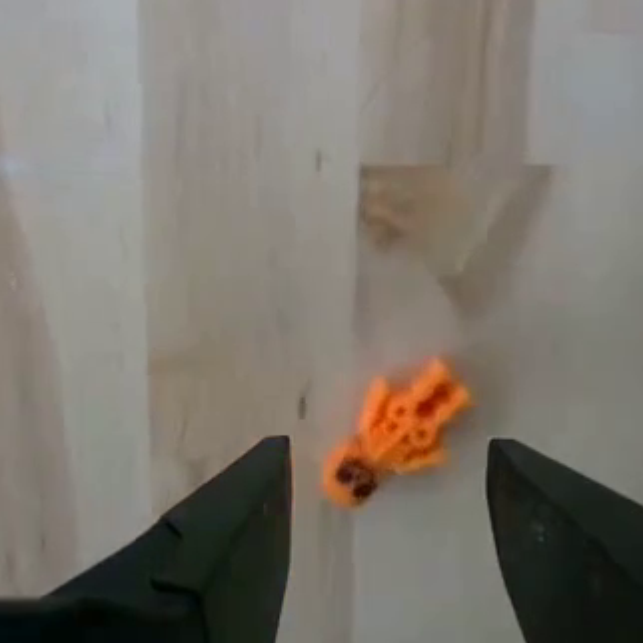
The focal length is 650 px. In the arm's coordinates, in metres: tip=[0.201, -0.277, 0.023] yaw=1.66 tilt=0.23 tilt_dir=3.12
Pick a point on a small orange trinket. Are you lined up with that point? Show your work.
Small orange trinket: pixel (398, 432)
Going straight down, the gripper lands at: (382, 439)
Gap right in the picture ~ 0.003 m
Gap up in the picture ~ 0.002 m
Picture right, in the arm's axes = (cos(yaw), sin(yaw)) = (cos(1.66), sin(1.66)) = (-0.089, 0.996)
Picture up, in the arm's axes = (-sin(yaw), cos(yaw)) = (-0.996, -0.089)
Move = gap right * picture right + gap up * picture up = 0.003 * (-0.089, 0.996) + 0.002 * (-0.996, -0.089) = (-0.002, 0.003) m
New position = tip + move = (0.201, -0.277) + (-0.002, 0.003) = (0.199, -0.274) m
Length of the move = sqrt((-0.002)**2 + 0.003**2) = 0.004 m
Lined up (within 0.02 m)? 0.004 < 0.02, so yes
